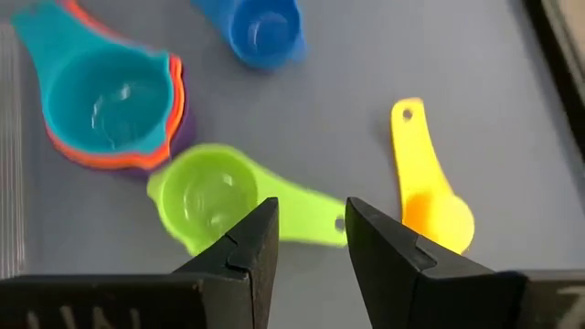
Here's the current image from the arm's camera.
**Question:** The blue cup @ (259, 24) — how much sideways and how much up or down to line up, in centimeters? Number only. Positive means left and up.
**Answer:** (+3.8, +7.8)

**Question:** The blue handle @ (56, 37) — how much sideways and how much up or down to line up, in centimeters? Number only. Use signs: + is left and up.
**Answer:** (+15.2, +6.4)

**Question:** How much does the wrist need to advance for the fingertips to be even with the blue handle @ (56, 37), in centimeters? Number only.
**Answer:** 9.7

**Question:** how far do I still have to push forward to be even with the blue cup @ (259, 24)
Answer in centimeters. Number only.
**Answer:** 18.8

